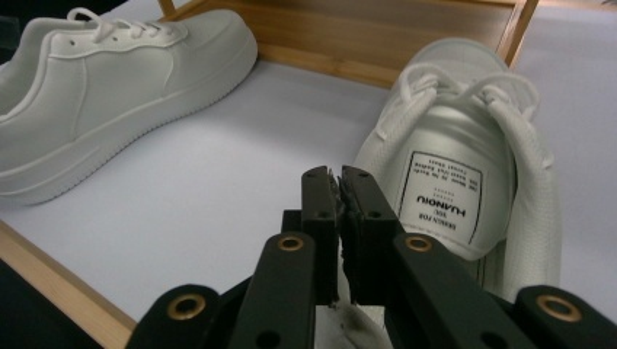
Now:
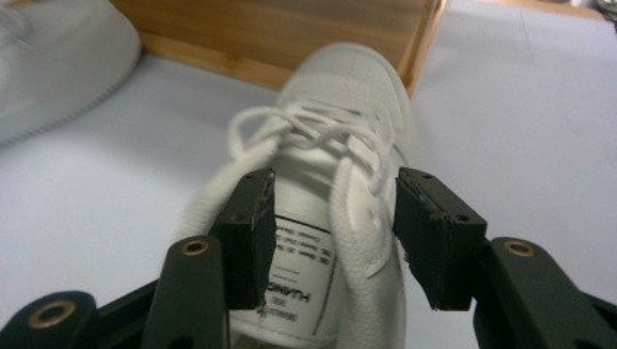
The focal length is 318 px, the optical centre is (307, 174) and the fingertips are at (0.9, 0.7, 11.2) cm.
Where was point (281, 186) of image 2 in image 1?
[428, 134]
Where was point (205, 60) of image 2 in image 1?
[313, 62]
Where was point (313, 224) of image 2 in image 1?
[458, 161]
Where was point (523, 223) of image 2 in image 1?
out of view
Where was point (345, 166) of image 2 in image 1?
[497, 104]
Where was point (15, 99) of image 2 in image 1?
[174, 88]
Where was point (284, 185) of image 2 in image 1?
[430, 133]
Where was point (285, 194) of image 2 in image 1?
[433, 139]
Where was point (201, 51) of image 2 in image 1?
[309, 56]
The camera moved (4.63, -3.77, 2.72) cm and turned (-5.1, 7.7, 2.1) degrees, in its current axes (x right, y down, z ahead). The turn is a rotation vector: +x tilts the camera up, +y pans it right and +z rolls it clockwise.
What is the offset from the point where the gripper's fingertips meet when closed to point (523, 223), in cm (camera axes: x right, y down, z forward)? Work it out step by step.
Same point in image 1: out of view, so can't triangulate
Depth by eye ≈ 20.6 cm
Right of the camera = (x - centre x) · depth / focal length = (523 - 307) · 20.6 / 318 = 14.0 cm
Down from the camera = (y - centre y) · depth / focal length = (223 - 174) · 20.6 / 318 = 3.2 cm
Offset = (right, down, depth) - fingertips = (14.0, 3.2, 20.6) - (0.9, 0.7, 11.2) = (13.1, 2.5, 9.4) cm
Is that point where the fingertips would close? no
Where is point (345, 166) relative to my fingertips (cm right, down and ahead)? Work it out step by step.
Same point in image 1: (497, 104)
Lens distortion: small
With the camera's turn undone = (497, 104) rotated by (5.1, -7.7, -2.1) degrees = (444, 73)
Disparity in x = 444 - 345 = 99 px
Pixels from centre = 444 - 307 = 137 px
Depth = (focal length · move right - pixels from centre · move ahead) / disparity = (318 · 4.63 - 137 · 2.72) / 99 = (1472.34 - 372.64) / 99 = 1099.7 / 99 = 11.1 cm
Right of the camera = (x - centre x) · depth / focal length = (345 - 307) · 11.1 / 318 = 1.3 cm
Down from the camera = (y - centre y) · depth / focal length = (166 - 174) · 11.1 / 318 = -0.3 cm
Offset = (right, down, depth) - fingertips = (1.3, -0.3, 11.1) - (0.9, 0.7, 11.2) = (0.4, -1.0, -0.1) cm
Is that point where the fingertips would close? yes
